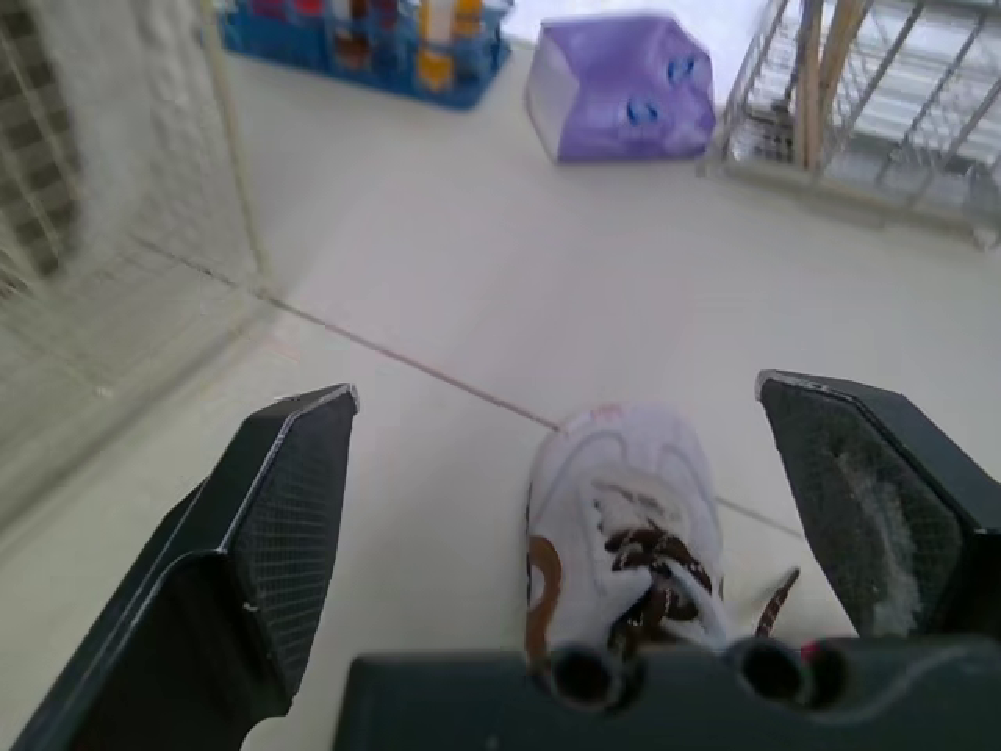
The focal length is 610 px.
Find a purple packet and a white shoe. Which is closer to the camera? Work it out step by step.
Purple packet: pixel (618, 86), depth ≈ 40.3 cm
White shoe: pixel (618, 524), depth ≈ 21.0 cm
Depths: 21.0 < 40.3
Answer: white shoe
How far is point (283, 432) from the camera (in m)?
0.076
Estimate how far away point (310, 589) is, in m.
0.079
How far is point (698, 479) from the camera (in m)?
0.252
